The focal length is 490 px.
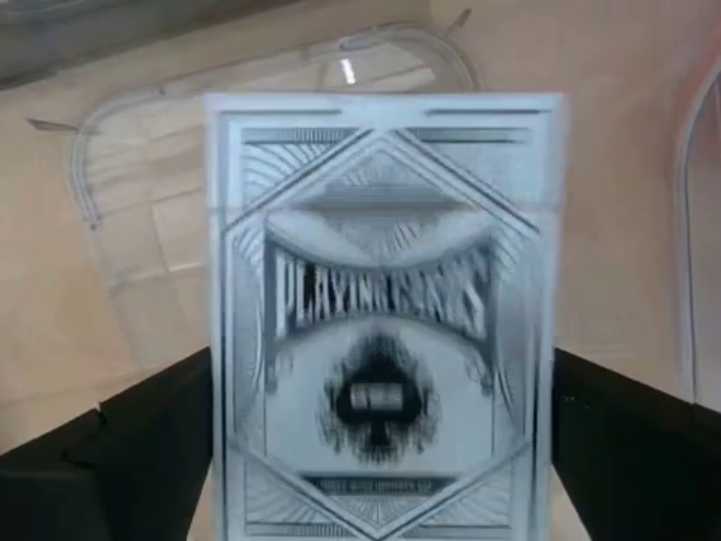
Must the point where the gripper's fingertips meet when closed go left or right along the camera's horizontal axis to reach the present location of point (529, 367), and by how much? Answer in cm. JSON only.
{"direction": "right", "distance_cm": 2.9}

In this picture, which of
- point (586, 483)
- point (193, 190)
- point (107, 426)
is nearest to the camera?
point (107, 426)

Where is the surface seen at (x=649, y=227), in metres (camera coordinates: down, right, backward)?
(-0.015, 0.099, -0.174)

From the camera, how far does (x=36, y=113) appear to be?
16.1 centimetres

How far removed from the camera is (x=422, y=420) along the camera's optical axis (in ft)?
0.300

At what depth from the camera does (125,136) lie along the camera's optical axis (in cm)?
16.3

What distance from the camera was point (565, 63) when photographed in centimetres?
15.8

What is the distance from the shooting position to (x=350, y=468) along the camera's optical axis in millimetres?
92

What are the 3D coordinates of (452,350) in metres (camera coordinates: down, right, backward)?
(0.015, 0.017, -0.090)

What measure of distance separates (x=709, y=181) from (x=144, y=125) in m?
0.191

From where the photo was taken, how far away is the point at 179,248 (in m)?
0.173

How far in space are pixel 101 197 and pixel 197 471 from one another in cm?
12.1

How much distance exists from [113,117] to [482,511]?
6.34 inches

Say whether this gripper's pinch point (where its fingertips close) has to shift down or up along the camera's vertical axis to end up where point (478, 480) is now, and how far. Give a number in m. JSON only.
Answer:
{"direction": "down", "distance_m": 0.019}

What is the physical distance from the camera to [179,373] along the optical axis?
0.088 meters

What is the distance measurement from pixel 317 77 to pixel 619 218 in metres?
0.113

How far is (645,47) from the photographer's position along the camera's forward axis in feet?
0.520

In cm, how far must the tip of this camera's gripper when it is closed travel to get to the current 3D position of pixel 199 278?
9.2

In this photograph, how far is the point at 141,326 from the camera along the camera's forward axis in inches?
7.17

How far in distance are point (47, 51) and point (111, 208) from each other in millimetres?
54

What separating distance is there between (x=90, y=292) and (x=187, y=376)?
117 mm

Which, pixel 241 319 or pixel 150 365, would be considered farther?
pixel 150 365

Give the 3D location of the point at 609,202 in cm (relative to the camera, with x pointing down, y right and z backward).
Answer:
(-2.3, 8.4, -17.1)

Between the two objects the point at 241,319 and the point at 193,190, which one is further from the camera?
the point at 193,190

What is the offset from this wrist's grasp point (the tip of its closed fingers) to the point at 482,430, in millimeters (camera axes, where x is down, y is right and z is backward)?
(10, 20, 18)

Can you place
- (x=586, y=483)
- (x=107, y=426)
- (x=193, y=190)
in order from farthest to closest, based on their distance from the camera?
1. (x=193, y=190)
2. (x=586, y=483)
3. (x=107, y=426)
